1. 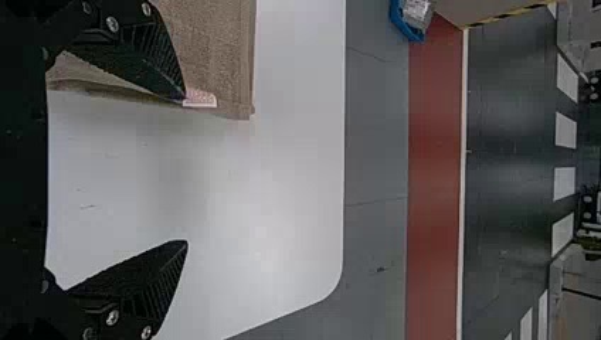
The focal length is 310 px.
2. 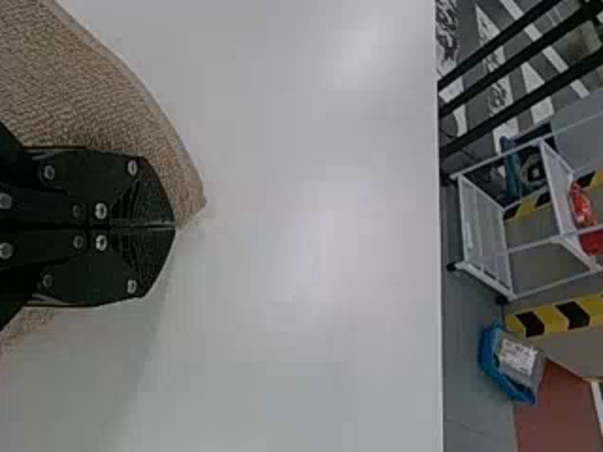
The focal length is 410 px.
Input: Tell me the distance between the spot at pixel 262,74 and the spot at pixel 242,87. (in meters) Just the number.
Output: 0.03
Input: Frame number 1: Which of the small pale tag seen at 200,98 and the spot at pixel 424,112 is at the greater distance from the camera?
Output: spot at pixel 424,112
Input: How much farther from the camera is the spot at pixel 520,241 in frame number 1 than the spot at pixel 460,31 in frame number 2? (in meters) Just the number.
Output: 0.64
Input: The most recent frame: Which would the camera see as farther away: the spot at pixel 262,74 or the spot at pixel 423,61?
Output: spot at pixel 423,61
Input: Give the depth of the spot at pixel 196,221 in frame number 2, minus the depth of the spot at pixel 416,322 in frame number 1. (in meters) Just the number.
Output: -1.92
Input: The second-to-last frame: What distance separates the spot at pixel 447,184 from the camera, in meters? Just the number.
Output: 2.41
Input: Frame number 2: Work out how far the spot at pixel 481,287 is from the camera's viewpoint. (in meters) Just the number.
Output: 1.96
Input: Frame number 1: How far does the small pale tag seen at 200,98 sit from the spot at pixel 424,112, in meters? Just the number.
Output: 2.14
